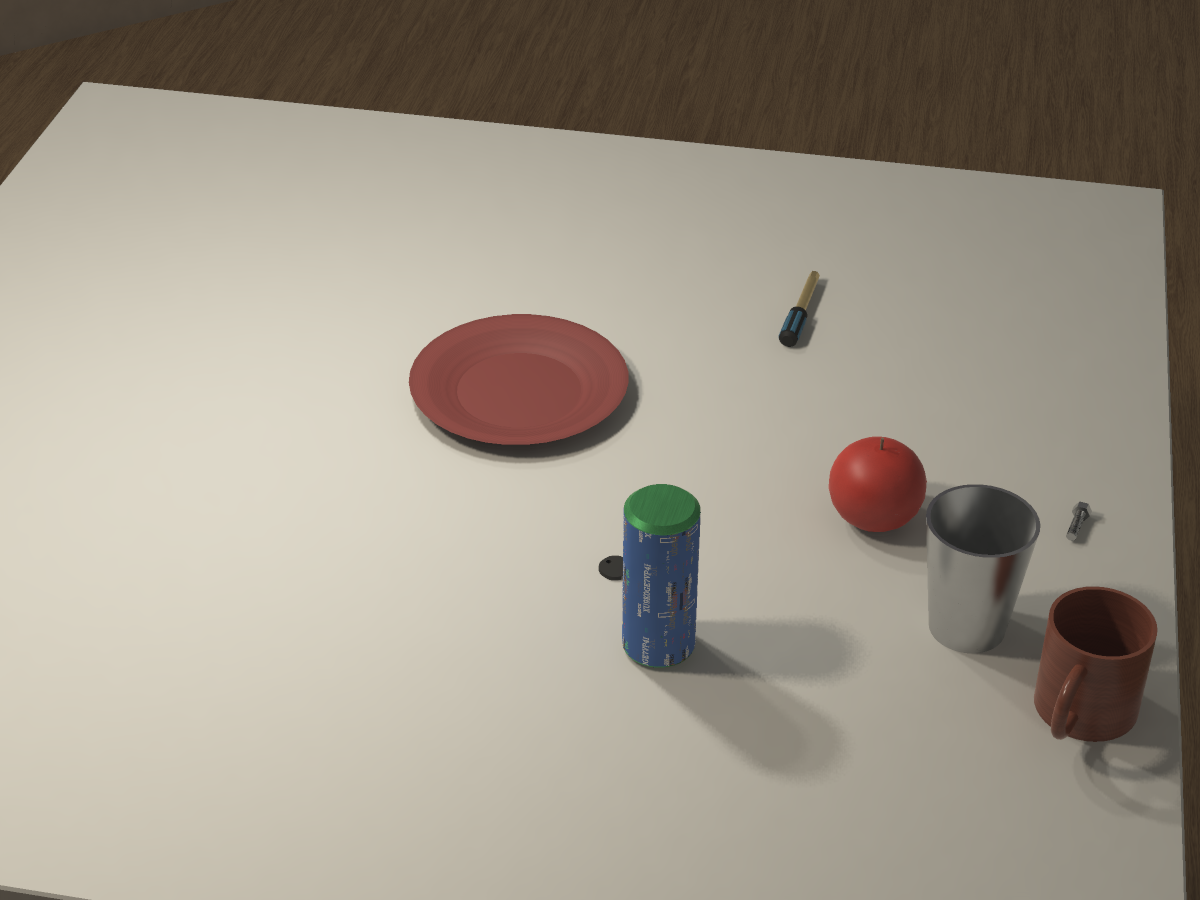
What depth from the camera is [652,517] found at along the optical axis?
1.426 m

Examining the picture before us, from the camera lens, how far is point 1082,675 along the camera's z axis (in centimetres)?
140.1

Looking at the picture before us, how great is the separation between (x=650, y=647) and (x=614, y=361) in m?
0.356

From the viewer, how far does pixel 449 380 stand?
176.1 cm

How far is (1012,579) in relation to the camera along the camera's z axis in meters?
1.466

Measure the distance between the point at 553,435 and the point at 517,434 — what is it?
0.030m

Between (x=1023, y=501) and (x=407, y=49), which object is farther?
(x=407, y=49)

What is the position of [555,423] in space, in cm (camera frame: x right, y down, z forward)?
(-3.6, -2.2, 171.4)

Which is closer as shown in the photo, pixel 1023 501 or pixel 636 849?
pixel 636 849

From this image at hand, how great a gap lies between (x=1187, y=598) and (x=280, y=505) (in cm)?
148.9

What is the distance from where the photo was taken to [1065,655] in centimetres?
141.4

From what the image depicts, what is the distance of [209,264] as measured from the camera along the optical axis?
6.272ft

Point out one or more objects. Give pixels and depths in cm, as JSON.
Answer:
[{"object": "plate", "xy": [518, 379], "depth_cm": 176.8}, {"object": "cup", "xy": [972, 580], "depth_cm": 146.0}]

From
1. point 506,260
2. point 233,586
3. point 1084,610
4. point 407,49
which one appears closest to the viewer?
point 1084,610

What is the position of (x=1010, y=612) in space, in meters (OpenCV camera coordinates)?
(0.295, 0.117, 1.501)

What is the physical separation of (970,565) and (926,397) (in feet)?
1.083

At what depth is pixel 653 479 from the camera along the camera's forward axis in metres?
1.670

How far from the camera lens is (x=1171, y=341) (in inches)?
124.89
